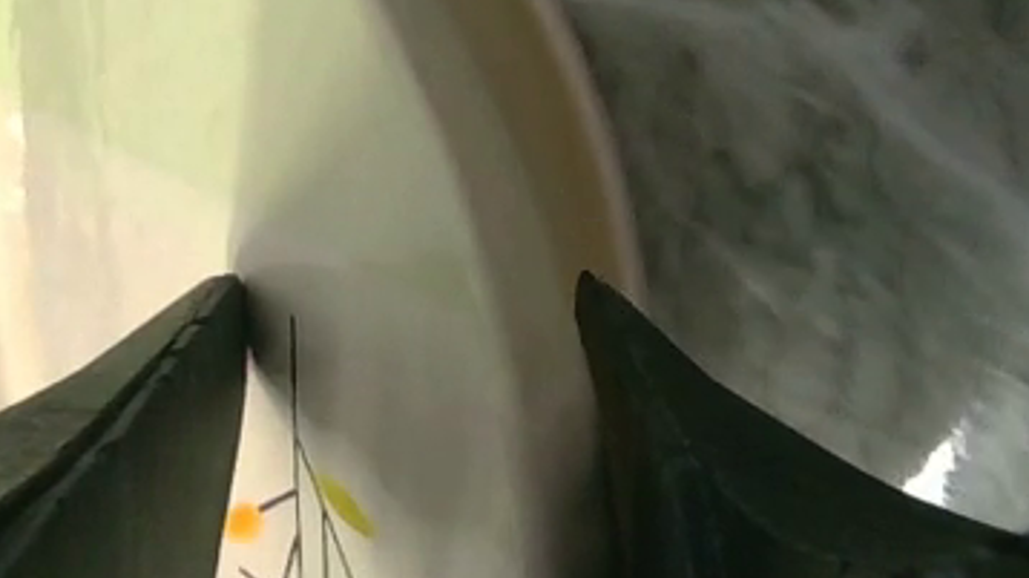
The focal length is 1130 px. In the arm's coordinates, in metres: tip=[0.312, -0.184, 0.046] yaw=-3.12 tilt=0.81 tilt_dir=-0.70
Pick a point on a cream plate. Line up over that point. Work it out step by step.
Cream plate: at (257, 44)
Going straight down, the gripper lands at: (407, 310)
Offset right in the image ≈ -0.019 m
Offset up in the image ≈ 0.034 m
Image right, in the arm's axes = (cos(yaw), sin(yaw)) = (cos(-3.12), sin(-3.12)) = (-1.000, -0.022)
Image up, in the arm's axes = (-sin(yaw), cos(yaw)) = (0.022, -1.000)
Move = offset right · image right + offset up · image up = -0.019 · (-1.000, -0.022) + 0.034 · (0.022, -1.000) = (0.020, -0.034) m
Target = tip + move = (0.312, -0.184) + (0.020, -0.034) = (0.332, -0.218) m
Length of the move = √(0.020² + (-0.034)²) = 0.039 m
Lined up before the move (within 0.02 m)? 0.039 ≥ 0.02, so no
